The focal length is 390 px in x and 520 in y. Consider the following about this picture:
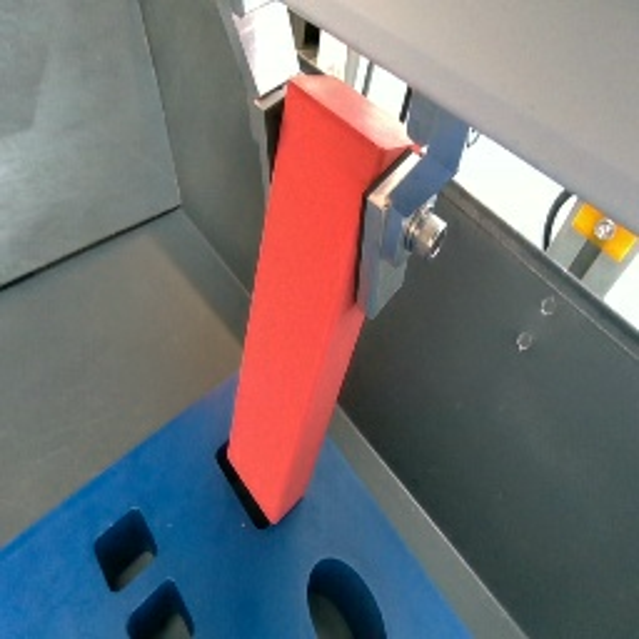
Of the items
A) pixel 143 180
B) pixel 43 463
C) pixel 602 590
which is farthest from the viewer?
pixel 143 180

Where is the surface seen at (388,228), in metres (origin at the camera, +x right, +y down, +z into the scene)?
(0.023, -0.021, 0.118)

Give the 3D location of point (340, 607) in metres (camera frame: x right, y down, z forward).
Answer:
(0.017, 0.127, 0.227)

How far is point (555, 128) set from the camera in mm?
61

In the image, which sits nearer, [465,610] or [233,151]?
[465,610]

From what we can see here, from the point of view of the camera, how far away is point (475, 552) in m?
0.258

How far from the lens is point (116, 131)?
1.164ft

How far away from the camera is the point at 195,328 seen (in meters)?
0.320

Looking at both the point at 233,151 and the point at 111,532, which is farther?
the point at 233,151

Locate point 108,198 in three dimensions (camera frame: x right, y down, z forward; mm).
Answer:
(-184, -82, 350)

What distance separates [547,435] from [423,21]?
210mm

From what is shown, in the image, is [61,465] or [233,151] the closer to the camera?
[61,465]

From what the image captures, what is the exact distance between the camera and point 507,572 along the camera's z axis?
24.7 centimetres

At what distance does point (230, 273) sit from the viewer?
14.15 inches

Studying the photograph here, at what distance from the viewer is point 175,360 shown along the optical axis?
0.301 meters

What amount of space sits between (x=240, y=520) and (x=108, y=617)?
2.55 inches

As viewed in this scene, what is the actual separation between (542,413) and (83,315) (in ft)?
1.071

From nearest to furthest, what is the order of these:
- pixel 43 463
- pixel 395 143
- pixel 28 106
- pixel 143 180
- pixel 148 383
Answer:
pixel 395 143
pixel 43 463
pixel 148 383
pixel 28 106
pixel 143 180

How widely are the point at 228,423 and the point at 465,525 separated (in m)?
0.165

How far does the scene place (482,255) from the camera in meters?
0.226

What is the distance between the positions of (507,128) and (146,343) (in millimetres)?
291

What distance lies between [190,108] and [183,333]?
158mm

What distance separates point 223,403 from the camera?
0.769 feet
